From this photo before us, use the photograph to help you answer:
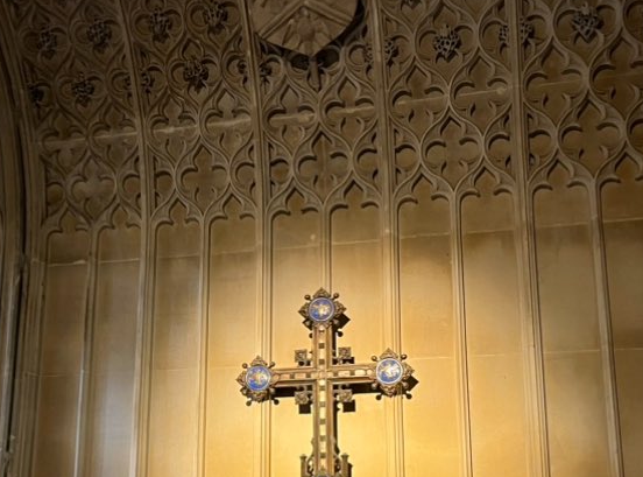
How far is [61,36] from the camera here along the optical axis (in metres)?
7.32

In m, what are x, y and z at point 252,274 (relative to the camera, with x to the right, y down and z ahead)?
(-0.47, 0.24, 7.02)

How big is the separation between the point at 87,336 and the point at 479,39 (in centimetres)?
325

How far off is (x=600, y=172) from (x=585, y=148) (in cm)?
19

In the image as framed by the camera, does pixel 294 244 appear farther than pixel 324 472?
Yes

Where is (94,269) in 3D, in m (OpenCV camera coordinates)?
(-1.59, 0.22, 7.19)

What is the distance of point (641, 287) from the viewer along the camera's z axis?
652 centimetres

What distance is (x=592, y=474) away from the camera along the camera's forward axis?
6158mm

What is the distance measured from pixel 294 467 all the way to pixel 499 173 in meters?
2.30

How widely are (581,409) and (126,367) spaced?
9.59 ft

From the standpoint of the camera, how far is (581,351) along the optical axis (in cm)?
644

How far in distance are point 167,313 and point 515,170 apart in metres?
2.46

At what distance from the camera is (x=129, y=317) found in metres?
7.05

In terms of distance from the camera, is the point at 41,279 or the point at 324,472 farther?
the point at 41,279

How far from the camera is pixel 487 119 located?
7.05 metres

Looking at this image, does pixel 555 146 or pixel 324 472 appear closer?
pixel 324 472

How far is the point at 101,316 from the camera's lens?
23.2 ft

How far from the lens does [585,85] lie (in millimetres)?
6924

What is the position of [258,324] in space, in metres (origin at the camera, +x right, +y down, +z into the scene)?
(-0.42, 0.57, 6.85)

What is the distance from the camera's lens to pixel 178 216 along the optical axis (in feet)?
23.8

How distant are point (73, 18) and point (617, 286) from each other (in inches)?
158
